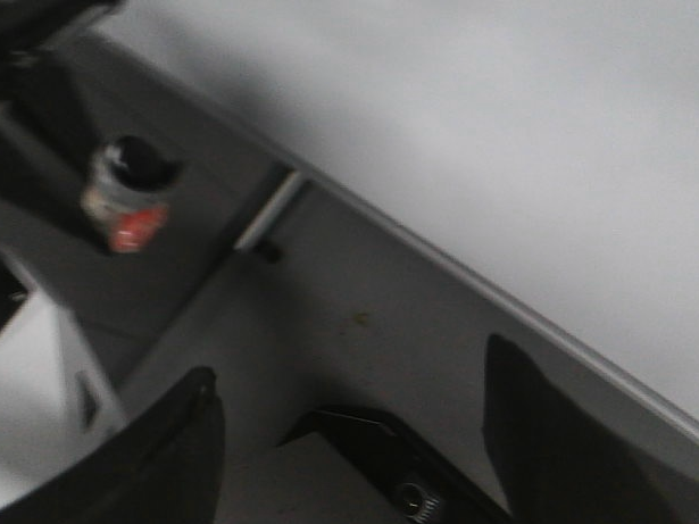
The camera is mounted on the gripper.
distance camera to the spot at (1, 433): 20.8 in
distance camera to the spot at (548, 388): 3.8 in
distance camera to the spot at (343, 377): 48.0 in
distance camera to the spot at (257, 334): 52.5 in
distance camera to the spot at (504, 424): 4.1 in
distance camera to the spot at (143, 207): 9.4 in
